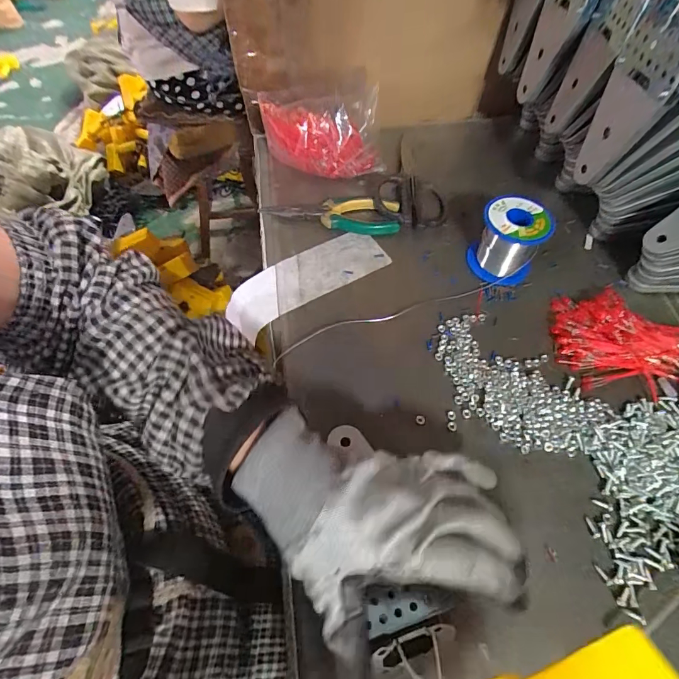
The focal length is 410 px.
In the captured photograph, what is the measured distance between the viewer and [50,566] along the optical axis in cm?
16.7

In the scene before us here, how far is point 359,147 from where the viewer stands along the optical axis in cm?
47.6

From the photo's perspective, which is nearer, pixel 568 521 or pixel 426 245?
pixel 568 521

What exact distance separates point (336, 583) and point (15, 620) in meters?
0.14

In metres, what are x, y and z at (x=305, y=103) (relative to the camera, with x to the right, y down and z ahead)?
(-0.038, -0.266, 0.449)

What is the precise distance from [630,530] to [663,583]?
0.04m

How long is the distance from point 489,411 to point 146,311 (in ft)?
0.93

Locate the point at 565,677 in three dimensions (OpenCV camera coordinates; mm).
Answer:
(99, 148, 185)

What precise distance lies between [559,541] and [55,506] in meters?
0.32

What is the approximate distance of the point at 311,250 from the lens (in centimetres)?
44.6

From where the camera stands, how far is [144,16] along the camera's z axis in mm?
918

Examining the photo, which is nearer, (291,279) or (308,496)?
(308,496)

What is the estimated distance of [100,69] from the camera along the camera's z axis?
84.02 inches

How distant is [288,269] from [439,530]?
0.942 feet

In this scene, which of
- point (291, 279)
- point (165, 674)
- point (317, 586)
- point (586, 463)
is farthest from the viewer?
point (291, 279)

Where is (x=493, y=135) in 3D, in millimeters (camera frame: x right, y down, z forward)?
(219, -290, 565)

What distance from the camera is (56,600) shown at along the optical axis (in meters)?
0.17

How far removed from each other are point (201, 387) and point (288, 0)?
47.0cm

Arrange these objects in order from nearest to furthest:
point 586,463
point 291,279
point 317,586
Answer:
point 317,586
point 586,463
point 291,279

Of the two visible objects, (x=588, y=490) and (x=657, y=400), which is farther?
(x=657, y=400)

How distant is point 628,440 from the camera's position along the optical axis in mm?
333

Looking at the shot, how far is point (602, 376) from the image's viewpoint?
366 mm

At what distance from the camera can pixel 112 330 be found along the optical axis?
284mm
